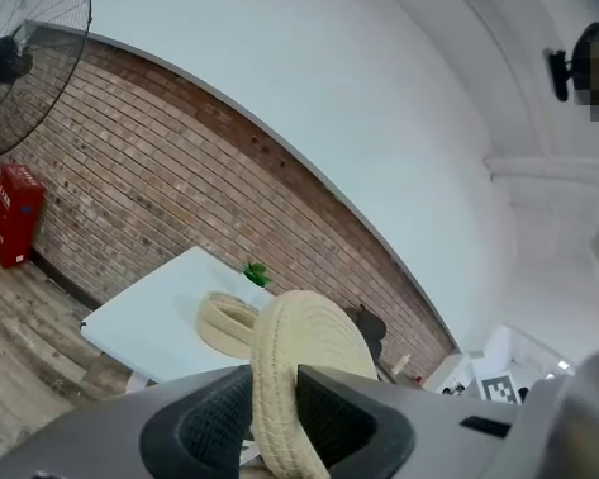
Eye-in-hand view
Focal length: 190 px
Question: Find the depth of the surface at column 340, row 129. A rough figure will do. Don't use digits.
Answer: Thirty-eight inches.

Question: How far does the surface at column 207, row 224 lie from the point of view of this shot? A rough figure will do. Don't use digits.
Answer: Thirty-seven inches.

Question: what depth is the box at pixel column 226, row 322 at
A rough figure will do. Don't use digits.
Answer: Fourteen inches.

